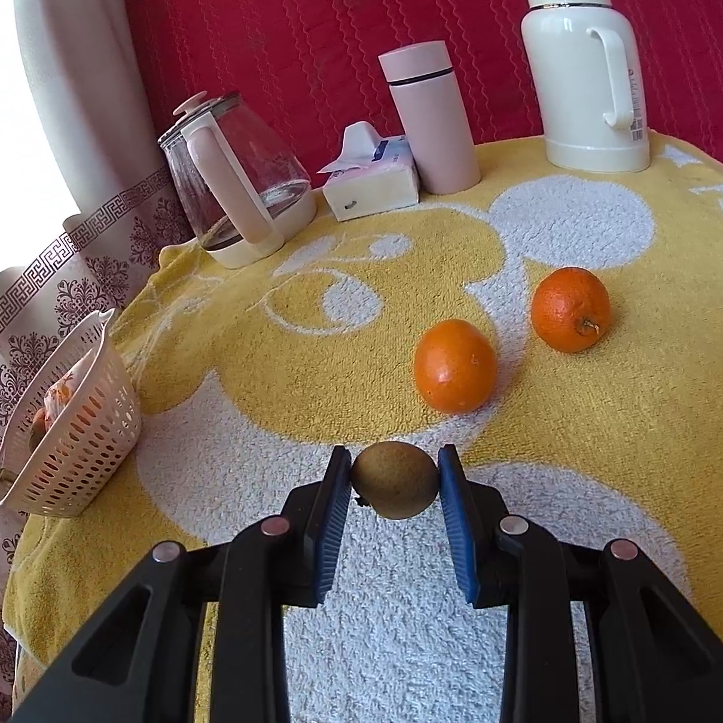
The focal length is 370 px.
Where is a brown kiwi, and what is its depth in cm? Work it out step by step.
Location: (395, 476)
Opposite edges: (364, 450), (428, 506)
Span in the image = sqrt((428 - 364)**2 + (506 - 450)**2) = 85 px
Physical span ~ 2.8 cm
Distance from the camera = focal length * physical span / span in the image = 370 * 2.8 / 85 = 12.2 cm
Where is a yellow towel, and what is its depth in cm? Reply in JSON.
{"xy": [691, 376], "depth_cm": 13.0}
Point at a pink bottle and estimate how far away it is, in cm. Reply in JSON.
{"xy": [418, 71], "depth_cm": 25.2}
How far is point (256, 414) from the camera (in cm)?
20.7
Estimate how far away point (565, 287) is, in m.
0.147
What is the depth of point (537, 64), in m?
0.261
